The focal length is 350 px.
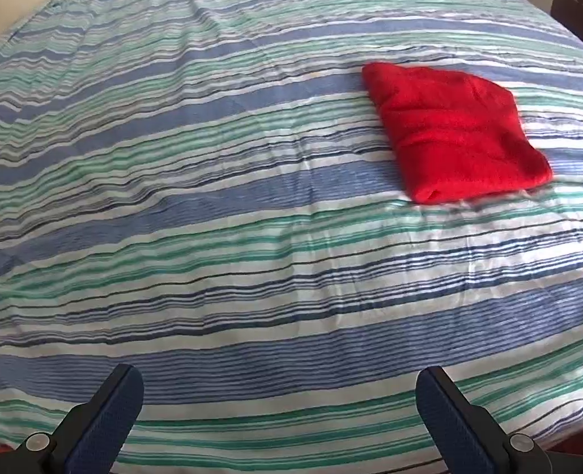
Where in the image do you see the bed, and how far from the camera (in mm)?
[169,247], 378 mm

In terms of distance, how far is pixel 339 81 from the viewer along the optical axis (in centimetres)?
50.9

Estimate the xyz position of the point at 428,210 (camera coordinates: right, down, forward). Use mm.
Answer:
(148, -30, 358)

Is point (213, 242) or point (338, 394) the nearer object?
point (338, 394)

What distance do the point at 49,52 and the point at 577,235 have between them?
1293 millimetres

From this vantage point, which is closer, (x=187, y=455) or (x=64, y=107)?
(x=187, y=455)

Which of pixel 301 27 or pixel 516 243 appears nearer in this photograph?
pixel 516 243

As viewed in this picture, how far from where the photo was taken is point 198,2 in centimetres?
85.9

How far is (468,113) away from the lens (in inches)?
16.46

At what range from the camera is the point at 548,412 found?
8.36 inches

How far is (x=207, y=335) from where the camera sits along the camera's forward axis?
312mm

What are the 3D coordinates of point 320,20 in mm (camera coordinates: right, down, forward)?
(67, -469, 651)

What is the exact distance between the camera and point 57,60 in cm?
75.8

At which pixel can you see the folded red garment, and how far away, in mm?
[455,136], 400 mm

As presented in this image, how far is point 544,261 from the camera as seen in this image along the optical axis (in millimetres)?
302

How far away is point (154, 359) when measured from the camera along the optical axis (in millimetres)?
305

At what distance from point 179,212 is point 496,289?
0.357m

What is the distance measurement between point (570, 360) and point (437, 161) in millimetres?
264

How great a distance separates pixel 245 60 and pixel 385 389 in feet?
1.898
